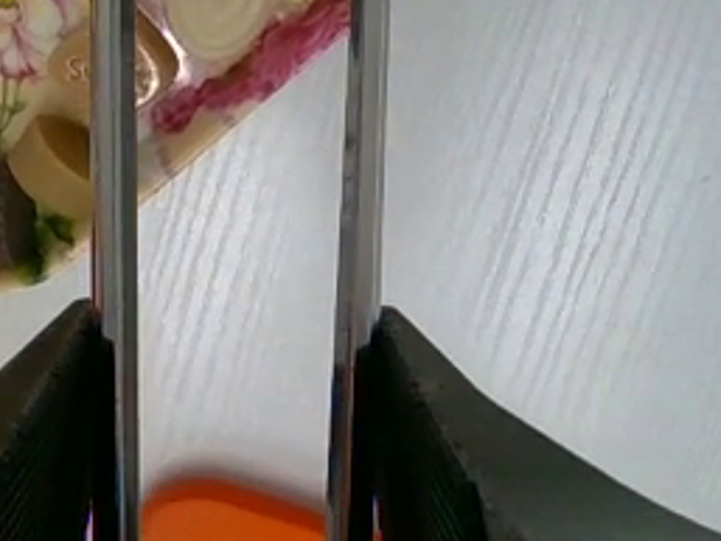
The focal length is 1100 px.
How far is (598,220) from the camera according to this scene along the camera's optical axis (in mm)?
278

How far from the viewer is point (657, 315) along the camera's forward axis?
288 millimetres

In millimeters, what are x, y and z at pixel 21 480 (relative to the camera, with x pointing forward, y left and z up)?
(86, 27, -17)

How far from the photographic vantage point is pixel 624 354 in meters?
0.293

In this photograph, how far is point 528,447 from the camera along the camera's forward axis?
0.097 metres

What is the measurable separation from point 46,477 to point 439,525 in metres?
0.034

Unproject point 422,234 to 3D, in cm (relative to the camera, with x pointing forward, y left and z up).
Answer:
(27.8, -1.5, 0.9)

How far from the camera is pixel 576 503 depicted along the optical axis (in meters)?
0.085

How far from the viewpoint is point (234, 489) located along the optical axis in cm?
30.3

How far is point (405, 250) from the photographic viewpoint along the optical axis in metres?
0.279

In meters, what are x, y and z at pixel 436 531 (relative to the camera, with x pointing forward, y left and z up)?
(0.089, -0.006, -0.020)

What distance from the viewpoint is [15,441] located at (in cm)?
9.1

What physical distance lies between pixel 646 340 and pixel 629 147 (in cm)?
5.2

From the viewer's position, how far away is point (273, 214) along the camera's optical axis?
10.81 inches
